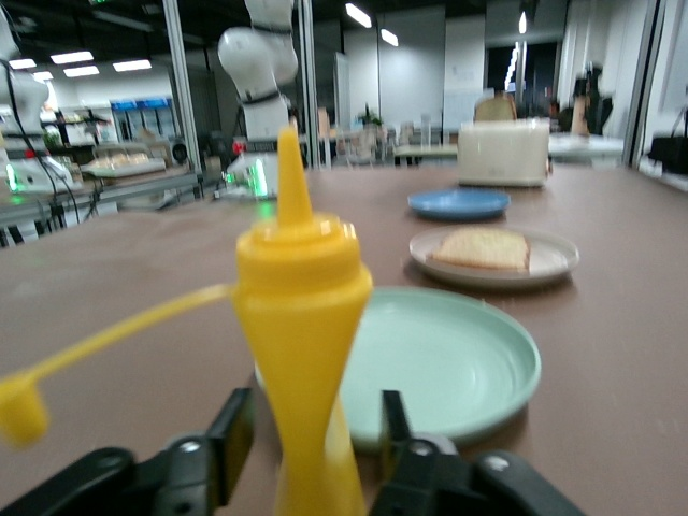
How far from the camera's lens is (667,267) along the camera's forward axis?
0.495m

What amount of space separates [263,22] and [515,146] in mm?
704

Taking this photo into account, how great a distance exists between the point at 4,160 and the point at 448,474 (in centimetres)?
180.6

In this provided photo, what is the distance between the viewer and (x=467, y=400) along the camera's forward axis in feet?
0.868

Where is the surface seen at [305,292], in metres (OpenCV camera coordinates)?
(-0.011, 0.009, 0.110)

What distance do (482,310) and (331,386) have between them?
259mm

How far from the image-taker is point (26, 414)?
0.092m

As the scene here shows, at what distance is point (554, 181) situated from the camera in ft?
3.870

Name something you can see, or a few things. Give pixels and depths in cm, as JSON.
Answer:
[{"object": "yellow squeeze bottle", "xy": [301, 312], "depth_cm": 11.1}]

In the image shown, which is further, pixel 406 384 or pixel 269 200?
pixel 269 200

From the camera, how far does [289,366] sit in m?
0.116

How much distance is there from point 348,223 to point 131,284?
15.54 inches

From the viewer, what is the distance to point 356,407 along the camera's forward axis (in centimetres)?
26.1

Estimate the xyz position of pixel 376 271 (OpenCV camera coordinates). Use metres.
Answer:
(0.038, 0.015, 0.522)

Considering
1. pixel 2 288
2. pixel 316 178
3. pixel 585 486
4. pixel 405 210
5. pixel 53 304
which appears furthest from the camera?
pixel 316 178

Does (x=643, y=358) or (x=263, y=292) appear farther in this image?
(x=643, y=358)

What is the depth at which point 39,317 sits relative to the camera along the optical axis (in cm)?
42.5

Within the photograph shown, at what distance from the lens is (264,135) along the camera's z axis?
1065 mm
